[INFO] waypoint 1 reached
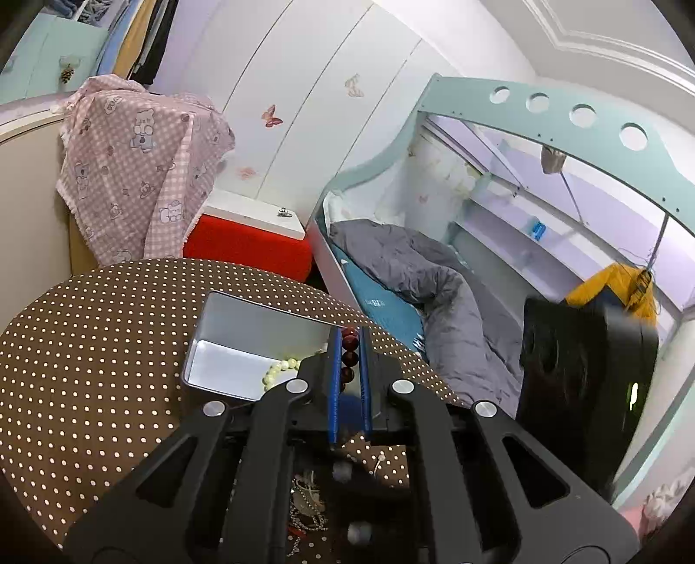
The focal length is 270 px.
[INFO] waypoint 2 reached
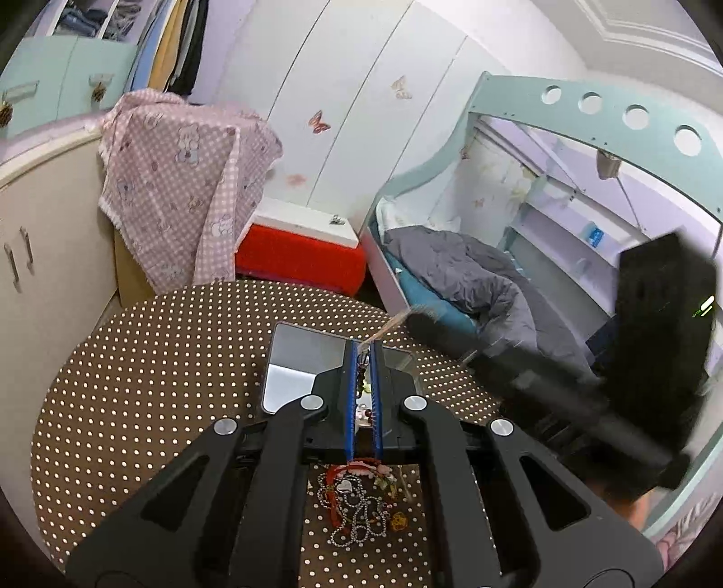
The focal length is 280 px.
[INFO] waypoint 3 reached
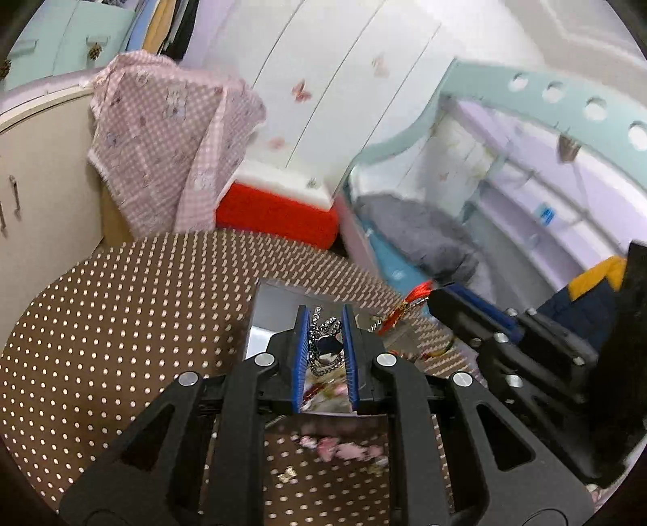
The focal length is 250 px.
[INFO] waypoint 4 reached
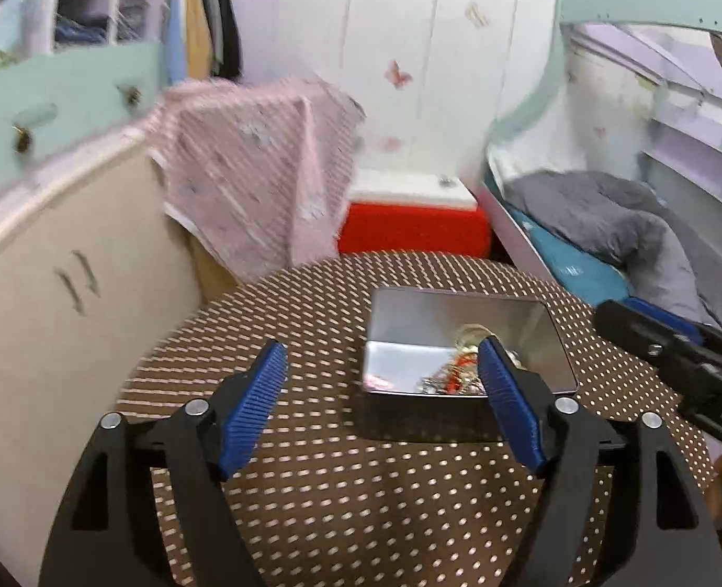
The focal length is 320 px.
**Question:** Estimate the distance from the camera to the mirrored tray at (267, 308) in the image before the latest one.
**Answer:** Roughly 19 cm from the viewpoint.

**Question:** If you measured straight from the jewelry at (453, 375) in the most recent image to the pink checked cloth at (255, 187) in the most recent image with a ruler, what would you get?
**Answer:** My estimate is 78 cm.

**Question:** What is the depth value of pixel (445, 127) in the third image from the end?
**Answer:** About 144 cm.

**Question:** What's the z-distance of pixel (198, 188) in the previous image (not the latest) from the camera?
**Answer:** 67 cm or so.

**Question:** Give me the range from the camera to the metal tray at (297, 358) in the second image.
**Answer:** Roughly 26 cm from the viewpoint.

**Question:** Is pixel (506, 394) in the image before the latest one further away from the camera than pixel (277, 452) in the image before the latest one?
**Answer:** no

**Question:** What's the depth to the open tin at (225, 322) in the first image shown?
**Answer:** Roughly 21 cm.

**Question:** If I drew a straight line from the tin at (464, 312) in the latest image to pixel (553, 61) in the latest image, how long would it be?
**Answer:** 162 cm or so.

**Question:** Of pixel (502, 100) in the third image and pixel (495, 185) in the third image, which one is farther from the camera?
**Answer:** Pixel (495, 185) in the third image.

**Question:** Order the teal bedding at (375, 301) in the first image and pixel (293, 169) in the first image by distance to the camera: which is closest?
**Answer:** That's the teal bedding at (375, 301) in the first image.

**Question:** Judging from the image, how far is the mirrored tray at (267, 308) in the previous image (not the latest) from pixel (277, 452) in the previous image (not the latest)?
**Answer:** I get 11 cm.

